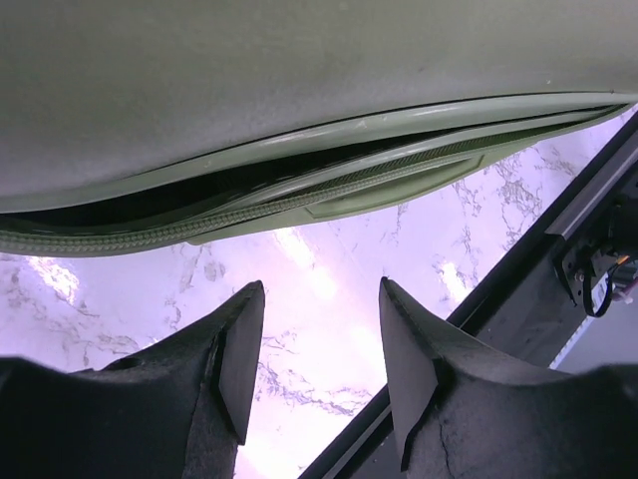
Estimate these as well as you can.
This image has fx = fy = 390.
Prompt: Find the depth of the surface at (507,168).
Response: 14 inches

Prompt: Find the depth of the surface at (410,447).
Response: 4 inches

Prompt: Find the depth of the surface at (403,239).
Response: 12 inches

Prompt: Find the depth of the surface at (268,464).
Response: 11 inches

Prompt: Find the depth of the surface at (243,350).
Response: 4 inches

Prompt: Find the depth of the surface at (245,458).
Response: 11 inches

